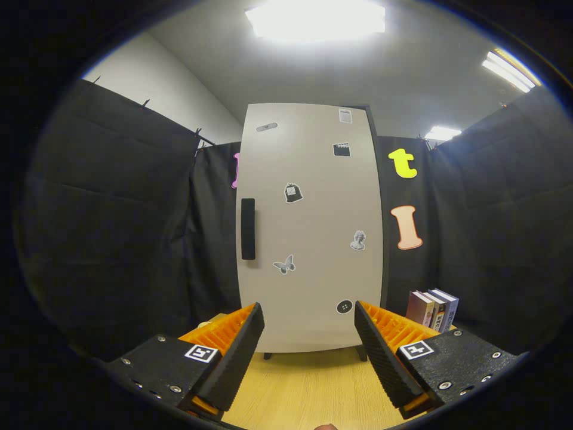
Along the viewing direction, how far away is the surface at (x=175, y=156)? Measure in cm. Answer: Its depth is about 114.0 centimetres.
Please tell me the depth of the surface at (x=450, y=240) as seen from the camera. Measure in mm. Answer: Close to 847 millimetres.
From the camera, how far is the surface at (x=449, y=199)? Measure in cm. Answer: 91.4 centimetres.
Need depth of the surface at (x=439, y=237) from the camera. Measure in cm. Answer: I'd say 92.5 centimetres.
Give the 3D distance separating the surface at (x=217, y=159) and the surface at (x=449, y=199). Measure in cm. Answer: Somewhere around 163.0 centimetres.
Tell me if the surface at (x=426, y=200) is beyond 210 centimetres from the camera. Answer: no
